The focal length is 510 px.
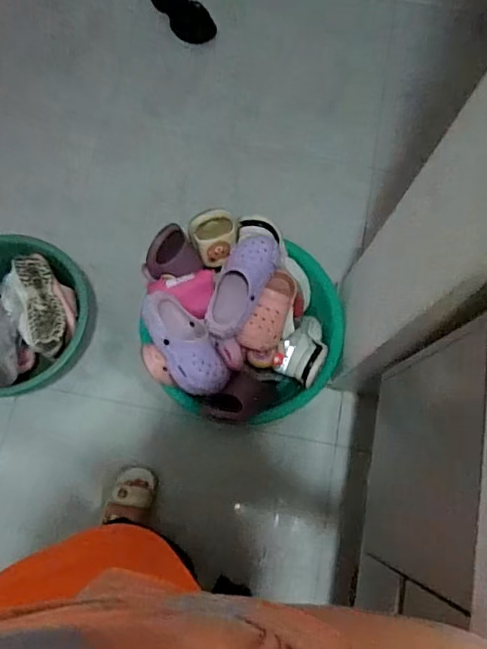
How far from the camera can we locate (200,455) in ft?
4.419

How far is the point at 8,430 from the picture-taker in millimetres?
1413

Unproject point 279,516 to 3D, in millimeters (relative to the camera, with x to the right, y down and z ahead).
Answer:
(90, 482, 1291)

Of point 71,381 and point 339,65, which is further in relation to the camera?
point 339,65

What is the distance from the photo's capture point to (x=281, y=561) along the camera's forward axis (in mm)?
1243

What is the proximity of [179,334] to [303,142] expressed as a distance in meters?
0.897

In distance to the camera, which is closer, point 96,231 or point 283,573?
point 283,573

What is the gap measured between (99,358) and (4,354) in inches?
11.13

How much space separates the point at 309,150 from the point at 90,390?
39.36 inches

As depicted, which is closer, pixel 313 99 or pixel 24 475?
pixel 24 475

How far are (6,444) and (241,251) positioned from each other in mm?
861

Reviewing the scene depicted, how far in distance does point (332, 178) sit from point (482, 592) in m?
1.347

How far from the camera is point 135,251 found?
153.2 cm

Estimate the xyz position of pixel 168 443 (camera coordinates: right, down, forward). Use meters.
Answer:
(-0.197, 0.314, 1.349)

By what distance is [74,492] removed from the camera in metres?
1.415

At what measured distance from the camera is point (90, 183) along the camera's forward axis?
168.6 cm

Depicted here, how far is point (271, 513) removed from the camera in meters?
1.297

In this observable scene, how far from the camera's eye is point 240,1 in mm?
1686

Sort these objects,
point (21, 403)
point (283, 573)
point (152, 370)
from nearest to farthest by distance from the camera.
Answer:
point (152, 370) → point (283, 573) → point (21, 403)

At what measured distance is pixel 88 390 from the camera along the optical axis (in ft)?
4.797

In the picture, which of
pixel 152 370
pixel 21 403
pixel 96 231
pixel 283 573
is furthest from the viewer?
pixel 96 231

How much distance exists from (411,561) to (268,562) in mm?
495

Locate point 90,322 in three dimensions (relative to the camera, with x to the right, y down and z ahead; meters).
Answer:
(-0.429, -0.005, 1.437)
